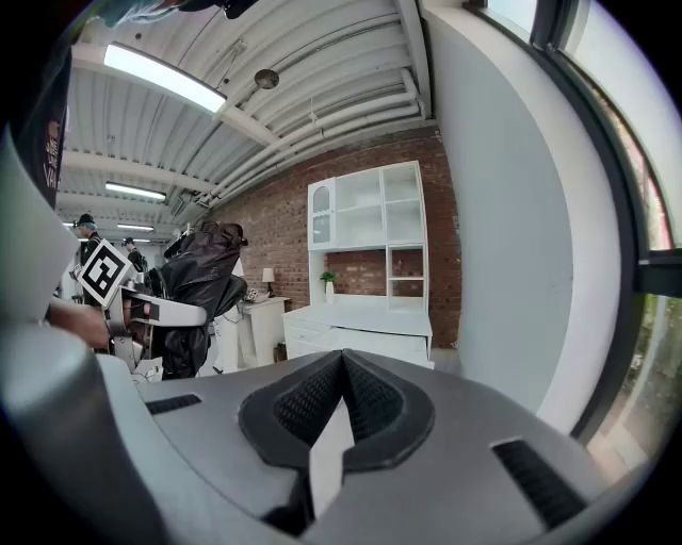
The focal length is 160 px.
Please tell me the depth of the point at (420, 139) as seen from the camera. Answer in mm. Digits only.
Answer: 1286
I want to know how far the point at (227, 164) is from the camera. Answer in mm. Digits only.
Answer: 2117
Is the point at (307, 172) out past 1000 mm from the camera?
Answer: Yes.
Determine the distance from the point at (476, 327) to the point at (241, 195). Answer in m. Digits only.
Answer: 3.636
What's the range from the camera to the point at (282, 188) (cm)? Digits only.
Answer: 204.4
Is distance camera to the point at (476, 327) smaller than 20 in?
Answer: No.
